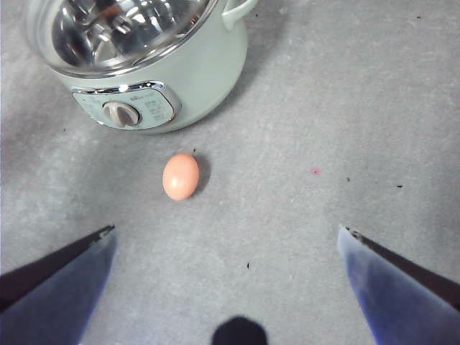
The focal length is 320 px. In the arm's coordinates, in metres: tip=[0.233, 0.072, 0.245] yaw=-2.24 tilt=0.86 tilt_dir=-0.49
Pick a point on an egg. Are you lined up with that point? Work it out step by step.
Egg: pixel (180, 176)
Where the gripper would land if it went straight down: (278, 296)
Error right in the image: about -0.103 m
Error up in the image: about 0.127 m
Image right, in the arm's axes = (cos(yaw), sin(yaw)) = (cos(-2.24), sin(-2.24)) = (-0.620, -0.784)
Image up, in the arm's axes = (-sin(yaw), cos(yaw)) = (0.784, -0.620)
Move = error right * image right + error up * image up = -0.103 * (-0.620, -0.784) + 0.127 * (0.784, -0.620) = (0.163, 0.002) m
New position = tip + move = (0.233, 0.072) + (0.163, 0.002) = (0.396, 0.074) m
Length of the move = sqrt(0.163^2 + 0.002^2) = 0.163 m
Lined up (within 0.02 m)? 0.163 >= 0.02, so no
